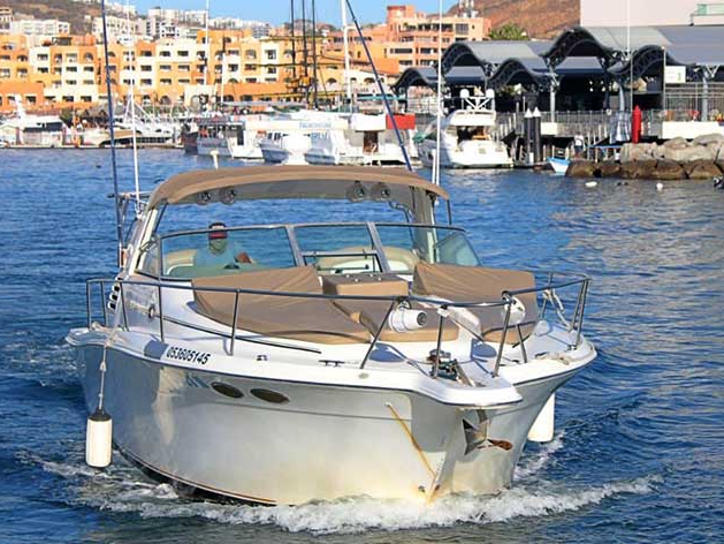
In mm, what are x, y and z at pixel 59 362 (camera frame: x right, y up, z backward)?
(-3604, -1076, -17117)

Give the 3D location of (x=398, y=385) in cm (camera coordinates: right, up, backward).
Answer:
(24, -74, -943)

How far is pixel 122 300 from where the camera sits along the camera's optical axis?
11.9m

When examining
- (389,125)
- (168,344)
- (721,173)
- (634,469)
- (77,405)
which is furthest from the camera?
(389,125)

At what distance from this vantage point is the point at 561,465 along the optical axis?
1257 centimetres

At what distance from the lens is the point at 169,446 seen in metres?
10.9

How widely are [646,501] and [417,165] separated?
184 ft

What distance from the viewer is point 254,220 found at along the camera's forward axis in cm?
2940

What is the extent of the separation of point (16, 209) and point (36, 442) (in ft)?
93.2

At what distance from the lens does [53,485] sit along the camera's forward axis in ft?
39.2

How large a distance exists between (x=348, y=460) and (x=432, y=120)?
221 ft

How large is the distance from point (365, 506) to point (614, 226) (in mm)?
25594

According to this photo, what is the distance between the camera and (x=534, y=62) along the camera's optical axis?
71.7 metres

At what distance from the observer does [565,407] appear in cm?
1502

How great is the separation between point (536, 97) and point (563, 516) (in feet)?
215

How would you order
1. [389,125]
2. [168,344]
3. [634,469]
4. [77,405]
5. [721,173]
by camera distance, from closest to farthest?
[168,344] < [634,469] < [77,405] < [721,173] < [389,125]

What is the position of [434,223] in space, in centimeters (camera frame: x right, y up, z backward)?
(66, 44, -1305)

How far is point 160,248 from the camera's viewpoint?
470 inches

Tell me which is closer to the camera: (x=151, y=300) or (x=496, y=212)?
(x=151, y=300)

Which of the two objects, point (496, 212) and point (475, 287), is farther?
point (496, 212)

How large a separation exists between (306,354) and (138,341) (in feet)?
5.47

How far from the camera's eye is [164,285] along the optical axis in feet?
35.4

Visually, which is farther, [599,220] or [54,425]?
[599,220]
